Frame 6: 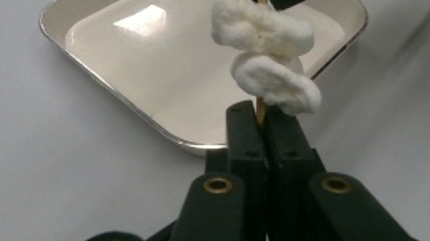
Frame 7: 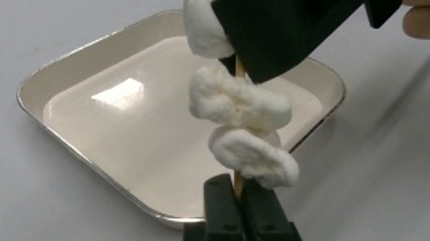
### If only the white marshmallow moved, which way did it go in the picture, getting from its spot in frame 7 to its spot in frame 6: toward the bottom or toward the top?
toward the top

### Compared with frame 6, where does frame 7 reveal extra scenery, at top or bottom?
top

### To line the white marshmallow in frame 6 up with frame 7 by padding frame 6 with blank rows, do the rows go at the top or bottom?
top

